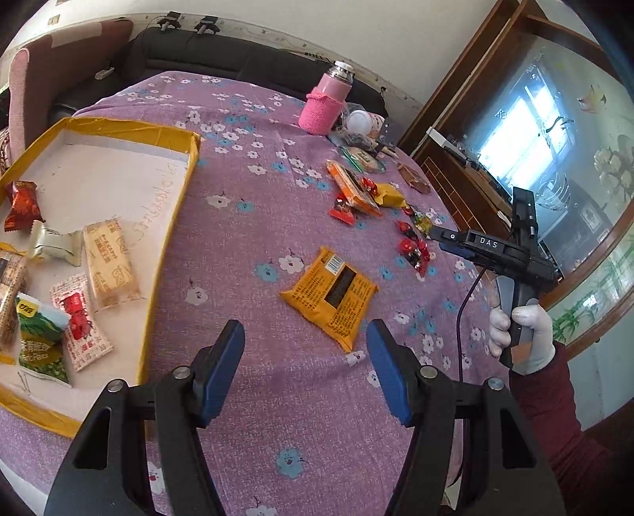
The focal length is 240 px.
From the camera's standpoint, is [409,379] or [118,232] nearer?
[409,379]

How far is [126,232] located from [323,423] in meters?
0.23

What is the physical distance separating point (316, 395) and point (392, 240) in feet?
0.89

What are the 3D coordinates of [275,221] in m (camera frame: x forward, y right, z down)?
(0.279, -0.034, -0.045)

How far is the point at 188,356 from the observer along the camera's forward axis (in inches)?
5.93

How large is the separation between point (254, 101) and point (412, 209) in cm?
46.6

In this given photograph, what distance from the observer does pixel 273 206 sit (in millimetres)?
294

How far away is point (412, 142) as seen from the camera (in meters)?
1.56

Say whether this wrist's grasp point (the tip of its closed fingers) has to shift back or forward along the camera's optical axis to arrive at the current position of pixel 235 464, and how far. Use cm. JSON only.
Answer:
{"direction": "back", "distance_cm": 1.8}

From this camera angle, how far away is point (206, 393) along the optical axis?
0.07 metres

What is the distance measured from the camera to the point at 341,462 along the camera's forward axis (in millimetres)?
139

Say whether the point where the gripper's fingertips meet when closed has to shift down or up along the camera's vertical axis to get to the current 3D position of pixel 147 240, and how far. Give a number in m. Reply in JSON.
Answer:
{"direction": "up", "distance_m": 0.053}

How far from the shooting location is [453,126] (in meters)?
1.22

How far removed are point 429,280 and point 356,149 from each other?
346 mm

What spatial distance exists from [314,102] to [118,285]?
0.50 metres

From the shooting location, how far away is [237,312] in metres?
0.19

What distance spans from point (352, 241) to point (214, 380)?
10.73 inches

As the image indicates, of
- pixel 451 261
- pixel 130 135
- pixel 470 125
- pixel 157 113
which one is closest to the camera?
pixel 130 135

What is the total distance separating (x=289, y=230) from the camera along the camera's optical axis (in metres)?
0.28

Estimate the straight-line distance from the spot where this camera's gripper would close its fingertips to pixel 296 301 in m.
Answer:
0.08

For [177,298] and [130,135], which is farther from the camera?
[130,135]

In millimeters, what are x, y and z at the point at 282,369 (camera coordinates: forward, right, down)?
(170, -17, 81)

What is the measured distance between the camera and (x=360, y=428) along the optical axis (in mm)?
166

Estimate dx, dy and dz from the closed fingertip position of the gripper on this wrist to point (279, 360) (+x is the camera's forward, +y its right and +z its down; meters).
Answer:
(0.045, -0.019, 0.042)

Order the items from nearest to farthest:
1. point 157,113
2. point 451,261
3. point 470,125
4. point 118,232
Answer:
1. point 118,232
2. point 157,113
3. point 451,261
4. point 470,125

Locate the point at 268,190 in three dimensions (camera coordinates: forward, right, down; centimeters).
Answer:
(30.9, -4.8, -9.1)

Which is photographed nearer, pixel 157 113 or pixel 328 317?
pixel 328 317
